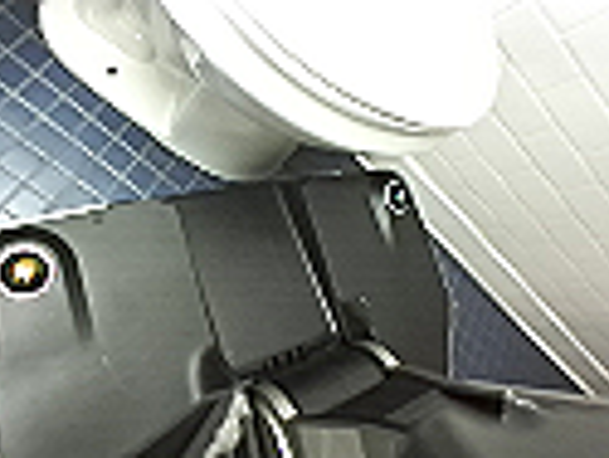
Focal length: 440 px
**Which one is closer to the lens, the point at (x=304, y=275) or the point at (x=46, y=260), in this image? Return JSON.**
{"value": "point at (x=46, y=260)"}

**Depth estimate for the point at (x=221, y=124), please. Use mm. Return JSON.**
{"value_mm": 730}

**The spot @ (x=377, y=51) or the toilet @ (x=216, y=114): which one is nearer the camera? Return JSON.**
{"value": "spot @ (x=377, y=51)"}

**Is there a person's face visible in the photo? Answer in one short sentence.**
No, there is no face visible in the photo.

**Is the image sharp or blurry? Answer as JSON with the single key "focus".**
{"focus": "blurry"}

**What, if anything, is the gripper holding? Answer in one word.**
Nothing

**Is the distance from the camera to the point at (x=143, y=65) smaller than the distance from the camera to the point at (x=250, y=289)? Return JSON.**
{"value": false}

